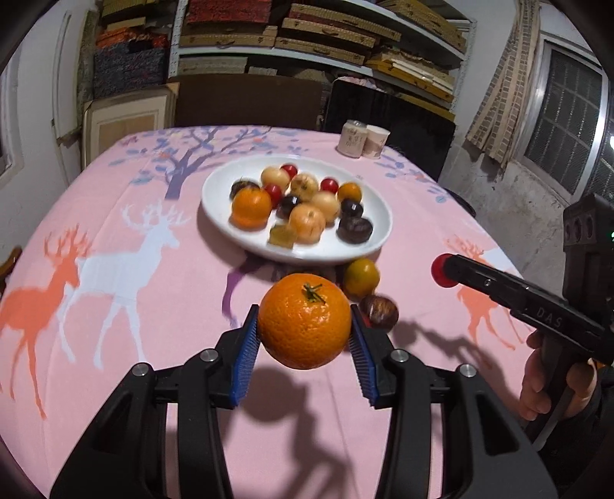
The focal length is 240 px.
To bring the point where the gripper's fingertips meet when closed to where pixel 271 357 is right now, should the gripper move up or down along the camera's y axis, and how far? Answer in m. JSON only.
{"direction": "down", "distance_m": 0.050}

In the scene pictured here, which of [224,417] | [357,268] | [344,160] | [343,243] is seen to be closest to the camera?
[224,417]

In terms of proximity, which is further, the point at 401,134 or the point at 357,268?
the point at 401,134

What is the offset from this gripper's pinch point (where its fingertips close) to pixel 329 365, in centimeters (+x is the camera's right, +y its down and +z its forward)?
(2.2, 5.9, 5.1)

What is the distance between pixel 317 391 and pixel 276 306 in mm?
109

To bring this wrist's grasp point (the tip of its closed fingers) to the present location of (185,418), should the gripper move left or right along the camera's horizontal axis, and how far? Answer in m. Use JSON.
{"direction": "left", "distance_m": 0.032}

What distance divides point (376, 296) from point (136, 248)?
0.266m

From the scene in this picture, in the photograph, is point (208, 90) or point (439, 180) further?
point (439, 180)

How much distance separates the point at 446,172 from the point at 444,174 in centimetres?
1.8

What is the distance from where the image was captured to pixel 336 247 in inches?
11.07

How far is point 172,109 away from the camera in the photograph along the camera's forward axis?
96.5 cm

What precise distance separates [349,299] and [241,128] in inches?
22.11

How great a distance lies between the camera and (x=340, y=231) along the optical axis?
0.288 m

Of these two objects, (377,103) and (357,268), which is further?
(377,103)

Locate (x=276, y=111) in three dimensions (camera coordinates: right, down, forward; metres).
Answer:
(-0.155, -0.808, 1.171)

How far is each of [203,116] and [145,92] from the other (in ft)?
1.312

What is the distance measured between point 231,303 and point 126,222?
18.7cm

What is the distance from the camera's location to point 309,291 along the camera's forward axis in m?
0.100

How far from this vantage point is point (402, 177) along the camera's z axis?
53.6 centimetres

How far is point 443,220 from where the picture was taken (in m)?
0.414

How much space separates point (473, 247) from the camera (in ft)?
1.209

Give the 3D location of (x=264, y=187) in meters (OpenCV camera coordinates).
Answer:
(-0.052, -0.088, 0.305)

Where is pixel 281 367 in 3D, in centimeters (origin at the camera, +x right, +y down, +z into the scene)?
(-1.8, 9.1, 17.3)

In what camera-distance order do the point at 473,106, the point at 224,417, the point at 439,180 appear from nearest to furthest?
the point at 224,417 → the point at 473,106 → the point at 439,180

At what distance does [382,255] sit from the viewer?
0.986ft

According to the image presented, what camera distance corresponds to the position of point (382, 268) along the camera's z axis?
28.2 cm

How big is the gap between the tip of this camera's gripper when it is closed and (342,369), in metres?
0.087
